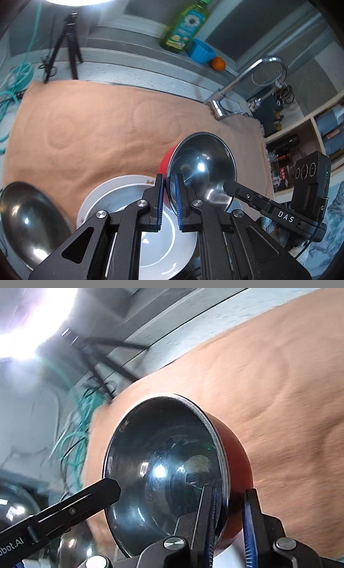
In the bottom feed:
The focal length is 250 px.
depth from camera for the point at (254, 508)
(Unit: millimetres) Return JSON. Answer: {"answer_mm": 96}
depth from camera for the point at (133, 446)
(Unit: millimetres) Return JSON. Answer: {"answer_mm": 184}
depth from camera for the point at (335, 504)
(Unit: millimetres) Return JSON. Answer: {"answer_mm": 170}
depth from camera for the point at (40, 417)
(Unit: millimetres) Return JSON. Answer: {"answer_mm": 675}
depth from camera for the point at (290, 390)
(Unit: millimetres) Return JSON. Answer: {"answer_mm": 237}
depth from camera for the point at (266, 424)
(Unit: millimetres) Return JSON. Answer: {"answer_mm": 243}
